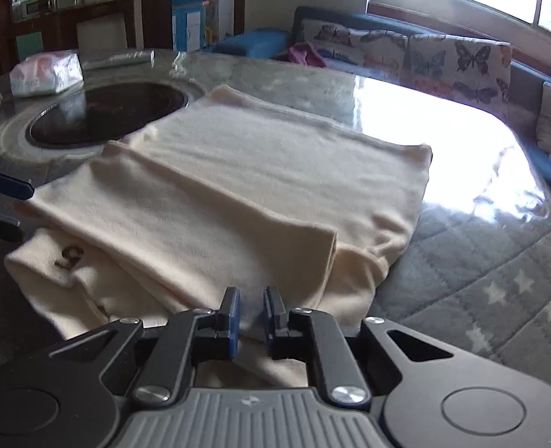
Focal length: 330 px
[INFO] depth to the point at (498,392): 1.9 in
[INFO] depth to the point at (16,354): 5.3 in
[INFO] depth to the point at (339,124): 14.6 in
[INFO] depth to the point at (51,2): 68.3 in
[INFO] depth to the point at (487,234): 9.8 in
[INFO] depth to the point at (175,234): 8.0 in
